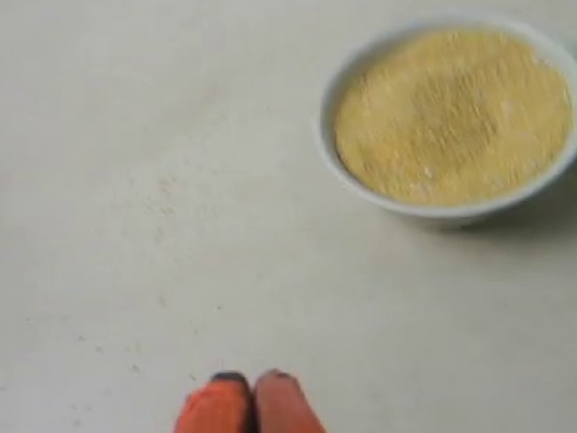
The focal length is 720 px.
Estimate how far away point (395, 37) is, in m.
0.376
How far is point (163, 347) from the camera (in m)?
0.377
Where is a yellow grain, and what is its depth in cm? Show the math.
Location: (460, 116)
Edge pixels: (337, 140), (569, 94)
Size in pixels = √((569 − 337)² + (140 − 94)²) = 237 px
Actual size ≈ 10.7 cm
Depth = focal length × actual size / size in pixels = 720 × 10.7 / 237 = 32.5 cm
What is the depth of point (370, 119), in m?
0.362
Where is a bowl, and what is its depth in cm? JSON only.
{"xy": [447, 216], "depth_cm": 32.1}
